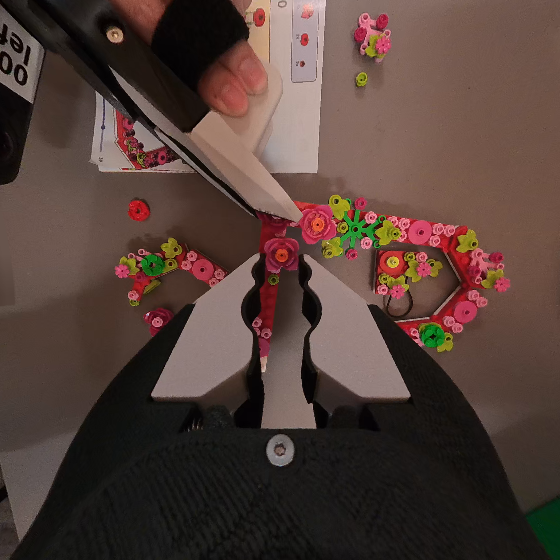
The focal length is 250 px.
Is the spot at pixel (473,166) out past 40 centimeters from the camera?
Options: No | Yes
No
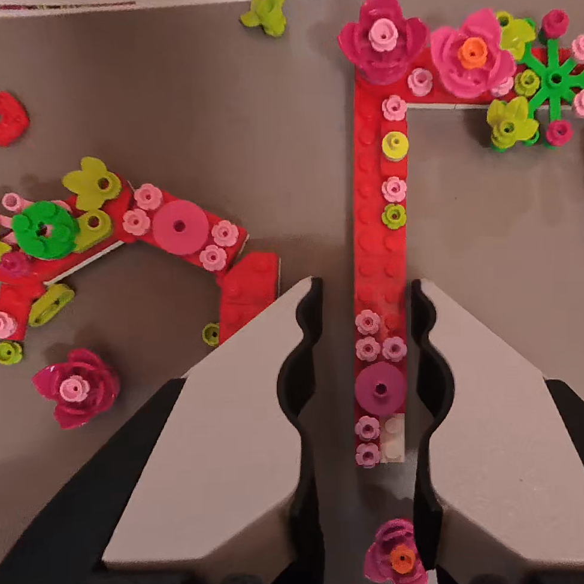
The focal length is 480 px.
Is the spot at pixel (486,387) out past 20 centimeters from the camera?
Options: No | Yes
No
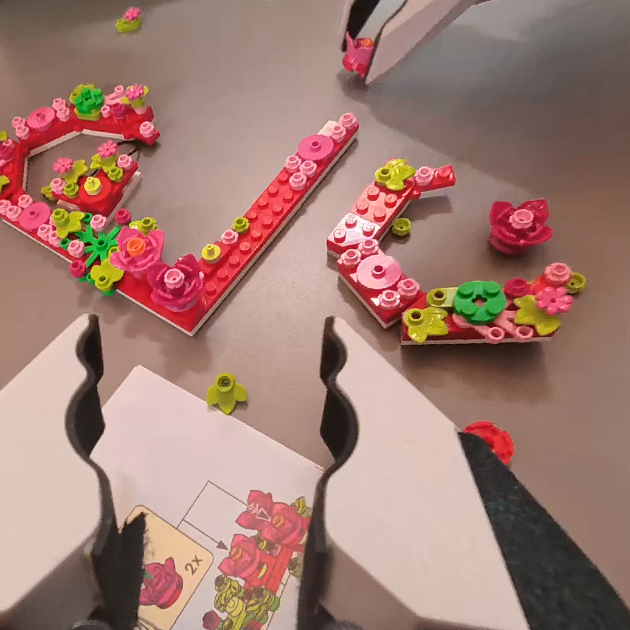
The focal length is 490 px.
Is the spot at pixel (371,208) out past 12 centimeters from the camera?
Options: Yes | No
Yes
